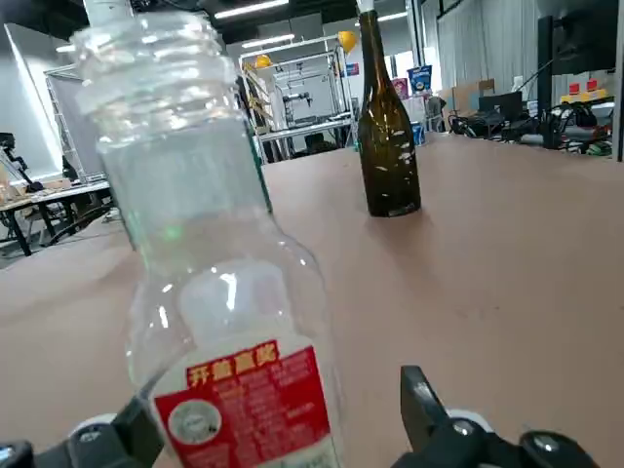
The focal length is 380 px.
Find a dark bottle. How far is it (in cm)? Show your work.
Pixel: (384, 134)
Edges: (360, 116), (405, 111)
Size in the image = √((405 - 360)² + (116 - 111)²) = 45 px
True size ≈ 6.6 cm
Depth = focal length × true size / size in the image = 380 × 6.6 / 45 = 55.7 cm
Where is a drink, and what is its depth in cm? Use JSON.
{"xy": [232, 372], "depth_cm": 9.7}
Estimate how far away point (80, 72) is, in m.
0.09
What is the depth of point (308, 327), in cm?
10.4
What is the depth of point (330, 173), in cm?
112.3
